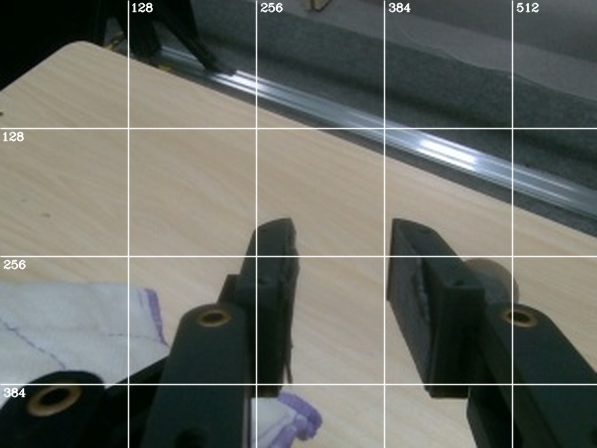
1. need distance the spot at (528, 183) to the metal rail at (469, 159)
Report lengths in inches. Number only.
6.5
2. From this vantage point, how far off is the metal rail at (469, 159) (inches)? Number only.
44.5
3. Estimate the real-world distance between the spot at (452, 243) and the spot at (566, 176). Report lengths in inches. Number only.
39.5
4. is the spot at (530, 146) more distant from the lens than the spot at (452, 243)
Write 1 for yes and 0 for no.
1
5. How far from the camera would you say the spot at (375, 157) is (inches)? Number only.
14.8
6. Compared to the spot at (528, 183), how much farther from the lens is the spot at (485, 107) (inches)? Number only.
7.0
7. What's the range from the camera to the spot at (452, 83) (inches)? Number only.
51.9
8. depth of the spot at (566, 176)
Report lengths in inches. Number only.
43.4
